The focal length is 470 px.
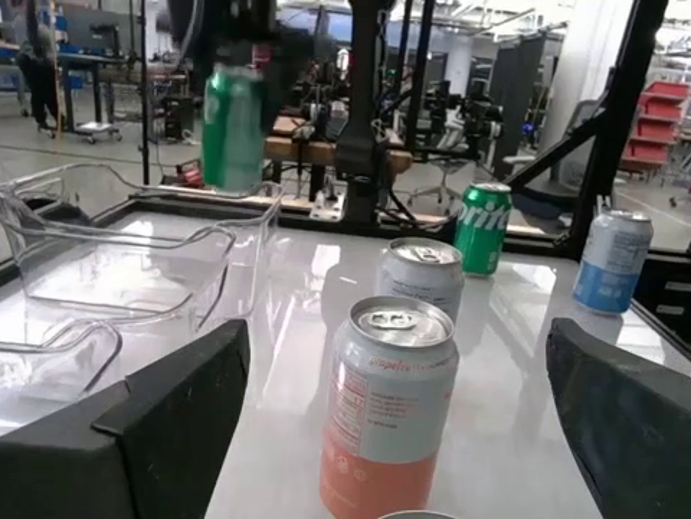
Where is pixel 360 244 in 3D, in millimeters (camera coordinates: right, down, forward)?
(24, -23, 718)

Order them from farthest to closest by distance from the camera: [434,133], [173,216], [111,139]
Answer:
1. [111,139]
2. [434,133]
3. [173,216]

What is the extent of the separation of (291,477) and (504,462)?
0.15 m

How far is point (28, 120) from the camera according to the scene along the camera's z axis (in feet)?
13.68

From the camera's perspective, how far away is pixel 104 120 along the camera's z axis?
4.07 meters

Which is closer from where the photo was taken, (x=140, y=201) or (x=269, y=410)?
(x=269, y=410)

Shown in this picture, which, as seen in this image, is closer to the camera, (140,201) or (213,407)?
(213,407)

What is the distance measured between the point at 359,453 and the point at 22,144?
169.59 inches

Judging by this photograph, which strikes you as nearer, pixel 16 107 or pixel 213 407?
pixel 213 407

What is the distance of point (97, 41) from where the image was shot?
12.495 ft

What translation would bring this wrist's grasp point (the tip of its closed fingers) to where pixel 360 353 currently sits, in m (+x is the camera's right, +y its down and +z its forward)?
(-0.006, 0.025, 0.113)

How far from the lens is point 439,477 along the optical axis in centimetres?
30.4

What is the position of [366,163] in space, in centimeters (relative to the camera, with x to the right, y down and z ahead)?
(3.2, -14.4, 70.2)

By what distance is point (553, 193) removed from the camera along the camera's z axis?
2.618ft

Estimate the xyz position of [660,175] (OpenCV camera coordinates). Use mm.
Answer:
(2627, -703, 3795)

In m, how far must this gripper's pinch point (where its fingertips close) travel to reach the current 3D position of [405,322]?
0.13

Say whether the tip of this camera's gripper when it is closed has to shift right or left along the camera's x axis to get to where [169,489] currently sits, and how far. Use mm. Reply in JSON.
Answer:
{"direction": "left", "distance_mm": 40}

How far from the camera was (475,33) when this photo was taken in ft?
10.95

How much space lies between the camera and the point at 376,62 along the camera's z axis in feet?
2.14

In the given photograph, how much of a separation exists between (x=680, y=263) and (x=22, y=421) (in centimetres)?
97.5

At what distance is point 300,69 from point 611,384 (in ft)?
1.25

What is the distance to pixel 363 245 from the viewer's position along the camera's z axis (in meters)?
0.71

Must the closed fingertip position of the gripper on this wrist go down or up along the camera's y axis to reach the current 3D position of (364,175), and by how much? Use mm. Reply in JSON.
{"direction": "up", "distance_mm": 151}

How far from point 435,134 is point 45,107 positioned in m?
3.35

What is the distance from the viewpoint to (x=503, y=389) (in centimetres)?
39.8

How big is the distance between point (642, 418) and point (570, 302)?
572 mm

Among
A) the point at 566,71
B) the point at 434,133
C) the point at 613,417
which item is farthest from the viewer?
the point at 566,71
